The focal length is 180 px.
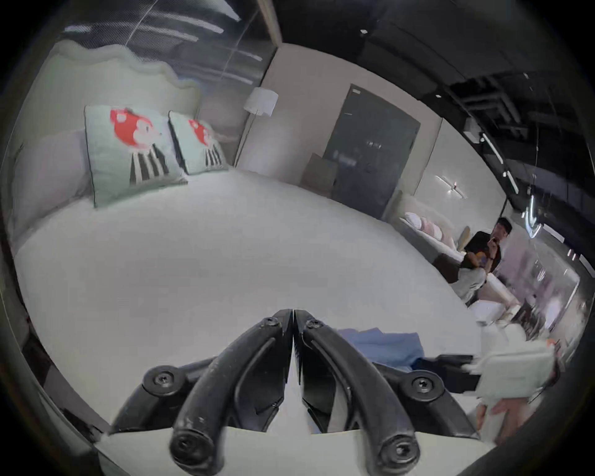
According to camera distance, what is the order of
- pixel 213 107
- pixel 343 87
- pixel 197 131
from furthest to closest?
pixel 343 87 → pixel 213 107 → pixel 197 131

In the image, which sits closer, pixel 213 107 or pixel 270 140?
pixel 213 107

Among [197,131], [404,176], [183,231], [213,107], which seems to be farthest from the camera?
[404,176]

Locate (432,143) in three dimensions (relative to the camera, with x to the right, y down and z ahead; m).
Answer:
(2.539, -1.794, 2.372)

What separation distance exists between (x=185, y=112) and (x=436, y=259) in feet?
9.383

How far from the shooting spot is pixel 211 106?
1.332 metres

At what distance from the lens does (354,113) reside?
2303 millimetres

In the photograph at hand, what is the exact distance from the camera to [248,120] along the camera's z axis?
2.363 m

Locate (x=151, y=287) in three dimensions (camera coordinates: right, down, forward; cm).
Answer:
(-23.0, 7.9, 20.6)

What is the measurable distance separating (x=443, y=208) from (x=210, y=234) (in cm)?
416.9

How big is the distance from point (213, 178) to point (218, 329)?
0.838 meters

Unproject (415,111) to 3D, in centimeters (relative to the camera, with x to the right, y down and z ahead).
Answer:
(212.6, -228.3, 215.5)

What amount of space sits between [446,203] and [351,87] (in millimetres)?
2942

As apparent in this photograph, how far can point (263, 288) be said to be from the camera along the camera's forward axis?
310 mm

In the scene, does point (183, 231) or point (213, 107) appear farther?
point (213, 107)

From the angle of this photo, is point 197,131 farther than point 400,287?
Yes

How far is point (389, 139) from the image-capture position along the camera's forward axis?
8.034 feet

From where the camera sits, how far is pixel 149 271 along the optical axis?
22.8 cm

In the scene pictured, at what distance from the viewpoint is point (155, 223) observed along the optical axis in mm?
338

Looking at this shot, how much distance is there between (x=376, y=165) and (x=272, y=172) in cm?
176.4

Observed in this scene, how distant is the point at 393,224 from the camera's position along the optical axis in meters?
2.806

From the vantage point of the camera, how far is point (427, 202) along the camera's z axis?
9.353ft

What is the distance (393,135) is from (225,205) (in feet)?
10.195
